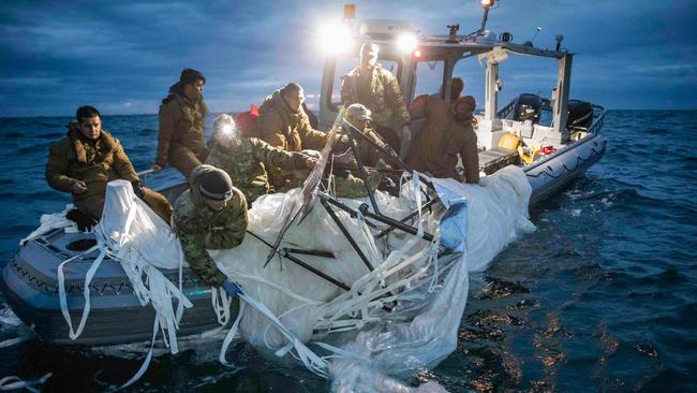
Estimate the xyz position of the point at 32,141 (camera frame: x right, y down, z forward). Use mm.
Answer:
(-22919, -4008, 31969)

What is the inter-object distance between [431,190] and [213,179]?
8.23ft

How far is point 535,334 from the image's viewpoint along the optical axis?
488 centimetres

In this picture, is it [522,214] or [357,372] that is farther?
[522,214]

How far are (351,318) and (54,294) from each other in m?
2.67

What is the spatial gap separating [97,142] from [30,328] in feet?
6.47

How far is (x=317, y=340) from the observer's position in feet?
14.5

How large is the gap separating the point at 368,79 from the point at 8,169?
62.7 ft

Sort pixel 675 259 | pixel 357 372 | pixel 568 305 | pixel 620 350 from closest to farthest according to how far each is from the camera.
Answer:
pixel 357 372
pixel 620 350
pixel 568 305
pixel 675 259

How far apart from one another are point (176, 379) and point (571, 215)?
8.19 m

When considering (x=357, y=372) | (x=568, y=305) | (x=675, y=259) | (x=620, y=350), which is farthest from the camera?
(x=675, y=259)

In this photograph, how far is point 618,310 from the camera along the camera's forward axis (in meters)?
5.46

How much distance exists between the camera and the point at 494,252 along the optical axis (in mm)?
6516

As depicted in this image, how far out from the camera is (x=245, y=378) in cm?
407

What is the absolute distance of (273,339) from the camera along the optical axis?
4.16 meters

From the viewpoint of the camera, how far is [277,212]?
14.2 feet

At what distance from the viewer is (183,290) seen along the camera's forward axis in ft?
13.6

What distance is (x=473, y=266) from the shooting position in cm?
613

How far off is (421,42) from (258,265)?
16.5 ft

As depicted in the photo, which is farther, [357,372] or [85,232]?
[85,232]

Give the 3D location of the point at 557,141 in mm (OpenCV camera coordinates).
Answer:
(5205, -1378, 10992)

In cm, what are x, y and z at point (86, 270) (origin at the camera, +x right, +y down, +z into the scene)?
(-237, 66, 397)

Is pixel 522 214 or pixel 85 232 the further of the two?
pixel 522 214
